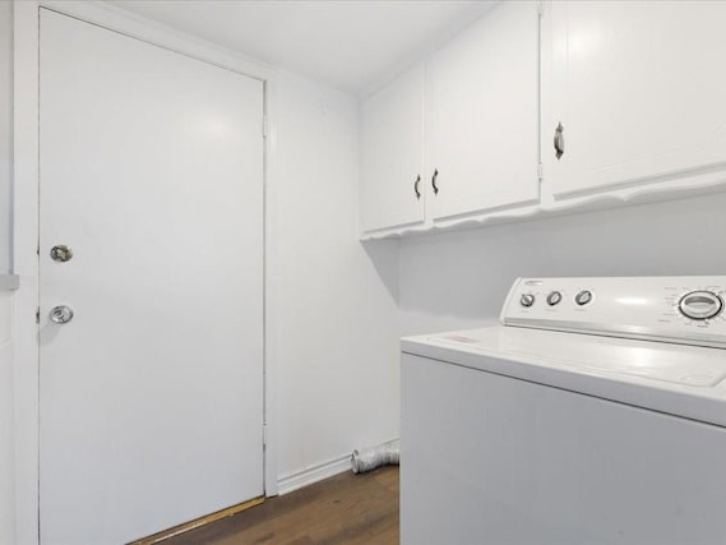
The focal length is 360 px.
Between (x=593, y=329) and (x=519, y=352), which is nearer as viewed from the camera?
(x=519, y=352)

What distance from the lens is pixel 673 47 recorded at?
89cm

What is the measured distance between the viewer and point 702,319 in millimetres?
866

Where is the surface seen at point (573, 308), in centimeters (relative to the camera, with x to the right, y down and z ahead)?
(68, 11, 113)

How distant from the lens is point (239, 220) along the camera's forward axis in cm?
168

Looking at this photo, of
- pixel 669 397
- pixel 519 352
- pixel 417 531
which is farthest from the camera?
pixel 417 531

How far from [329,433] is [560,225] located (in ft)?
5.05

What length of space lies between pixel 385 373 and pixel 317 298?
2.18ft

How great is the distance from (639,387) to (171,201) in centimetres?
165

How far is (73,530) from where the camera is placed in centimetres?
132

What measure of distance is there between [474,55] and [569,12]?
0.37m

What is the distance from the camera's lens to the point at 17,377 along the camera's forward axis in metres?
1.23

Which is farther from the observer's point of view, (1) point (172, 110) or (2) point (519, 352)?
(1) point (172, 110)

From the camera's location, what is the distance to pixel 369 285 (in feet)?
6.84

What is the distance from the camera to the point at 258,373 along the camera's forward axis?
5.67ft

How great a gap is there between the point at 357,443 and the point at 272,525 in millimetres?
637

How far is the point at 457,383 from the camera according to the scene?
812mm

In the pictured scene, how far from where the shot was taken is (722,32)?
0.82 m

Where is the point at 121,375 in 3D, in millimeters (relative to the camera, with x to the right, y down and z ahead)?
(-945, 406, 1414)

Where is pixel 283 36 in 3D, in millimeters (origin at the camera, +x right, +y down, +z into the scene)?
(-342, -1026, 1553)

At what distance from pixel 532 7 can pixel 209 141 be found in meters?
1.35

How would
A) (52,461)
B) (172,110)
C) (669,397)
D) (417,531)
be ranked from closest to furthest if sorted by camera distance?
(669,397) < (417,531) < (52,461) < (172,110)

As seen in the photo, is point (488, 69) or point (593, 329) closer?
point (593, 329)
